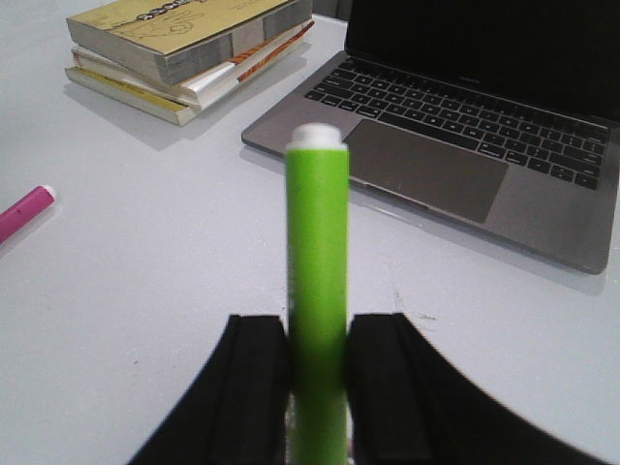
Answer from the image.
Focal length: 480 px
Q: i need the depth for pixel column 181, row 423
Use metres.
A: 0.077 m
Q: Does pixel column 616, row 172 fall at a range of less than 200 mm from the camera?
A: nope
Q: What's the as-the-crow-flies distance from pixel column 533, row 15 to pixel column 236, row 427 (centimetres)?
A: 48.9 cm
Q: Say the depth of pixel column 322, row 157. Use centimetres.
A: 10.1 cm
